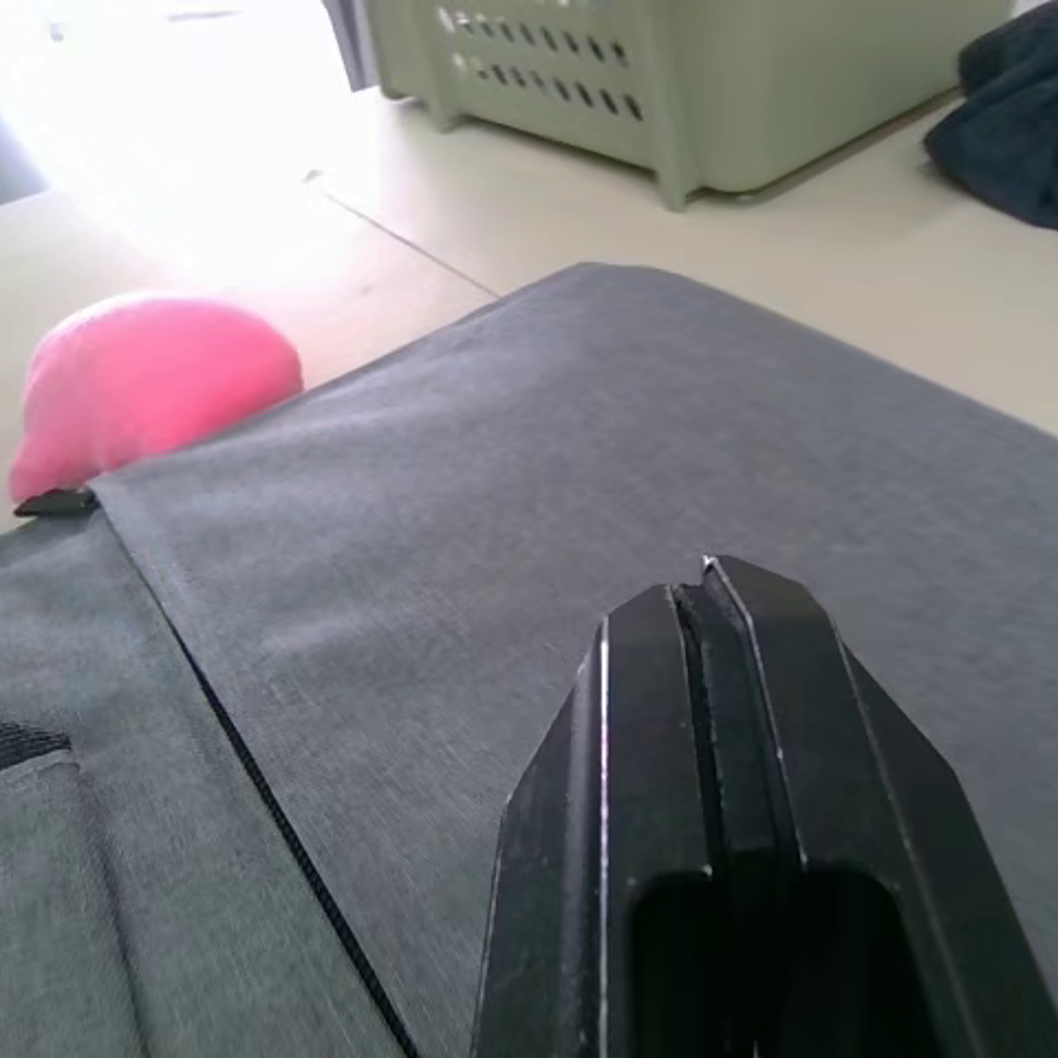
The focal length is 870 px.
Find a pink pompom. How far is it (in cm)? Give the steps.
Position in the image: (146, 373)
Opposite edges: (25, 419), (270, 325)
Size in the image = √((270 - 25)² + (419 - 325)²) = 262 px
True size ≈ 8.8 cm
Distance from the camera = focal length × true size / size in the image = 870 × 8.8 / 262 = 29.2 cm
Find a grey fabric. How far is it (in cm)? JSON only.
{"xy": [386, 563], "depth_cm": 19.4}
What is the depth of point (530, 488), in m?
0.213
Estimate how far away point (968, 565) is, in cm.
18.2
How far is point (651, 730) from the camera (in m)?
0.063
